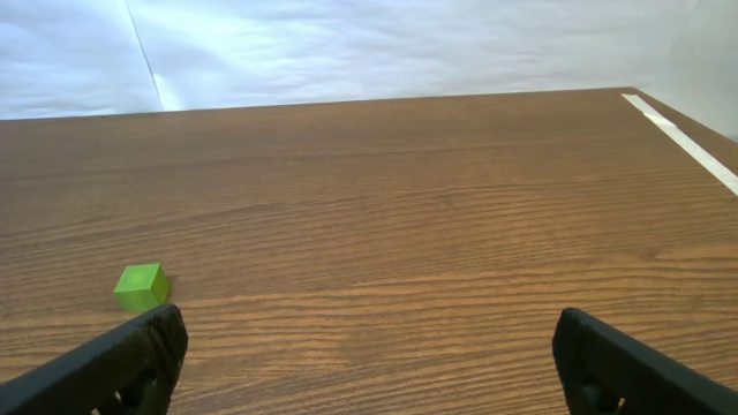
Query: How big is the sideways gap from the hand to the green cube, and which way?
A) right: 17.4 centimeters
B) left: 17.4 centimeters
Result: B
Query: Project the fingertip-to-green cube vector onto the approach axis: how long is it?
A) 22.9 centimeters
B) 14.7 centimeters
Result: B
